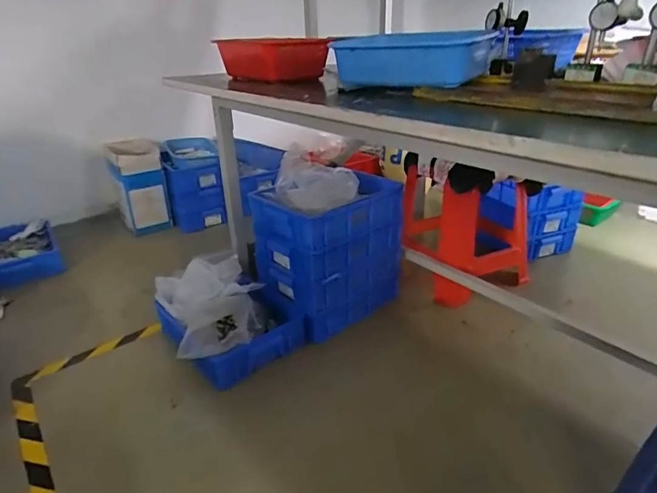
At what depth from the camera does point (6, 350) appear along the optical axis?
4.963 ft

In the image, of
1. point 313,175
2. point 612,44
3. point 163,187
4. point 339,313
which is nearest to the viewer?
point 612,44

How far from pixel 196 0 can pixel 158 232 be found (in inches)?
48.40

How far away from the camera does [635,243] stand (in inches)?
83.34

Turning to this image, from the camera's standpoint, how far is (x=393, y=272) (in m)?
1.552

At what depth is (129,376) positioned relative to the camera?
1.401 metres

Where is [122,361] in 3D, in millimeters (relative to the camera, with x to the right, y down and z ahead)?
(-650, 363, 1399)

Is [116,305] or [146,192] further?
[146,192]

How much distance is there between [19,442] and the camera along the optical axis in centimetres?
107.7

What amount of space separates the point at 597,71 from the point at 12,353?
1821mm

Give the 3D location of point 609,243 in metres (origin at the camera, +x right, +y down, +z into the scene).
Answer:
(1.376, -0.016, 2.168)

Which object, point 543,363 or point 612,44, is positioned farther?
point 543,363

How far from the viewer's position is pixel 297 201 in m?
1.433

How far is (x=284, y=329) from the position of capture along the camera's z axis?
4.333ft

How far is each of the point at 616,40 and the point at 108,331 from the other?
5.912ft

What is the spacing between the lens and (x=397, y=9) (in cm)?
257.3

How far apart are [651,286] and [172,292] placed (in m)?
1.572

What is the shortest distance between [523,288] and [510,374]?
0.377 meters

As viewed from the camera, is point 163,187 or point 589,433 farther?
point 163,187

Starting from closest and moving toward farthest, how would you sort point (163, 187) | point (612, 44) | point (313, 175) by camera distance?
point (612, 44) < point (313, 175) < point (163, 187)

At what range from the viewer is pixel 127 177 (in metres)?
2.180

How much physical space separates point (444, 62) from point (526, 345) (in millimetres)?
1046

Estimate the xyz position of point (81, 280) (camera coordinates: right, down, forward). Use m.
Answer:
(-0.981, 0.136, 1.763)
